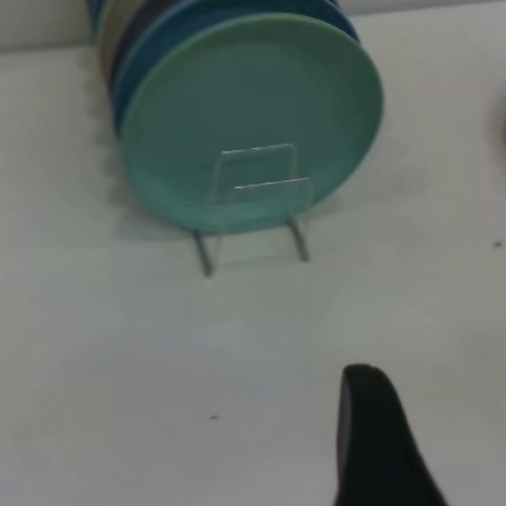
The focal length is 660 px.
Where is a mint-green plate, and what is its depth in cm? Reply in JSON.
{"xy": [275, 78], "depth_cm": 46.9}
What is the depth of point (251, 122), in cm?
49.5
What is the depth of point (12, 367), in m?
0.49
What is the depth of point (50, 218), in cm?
56.6
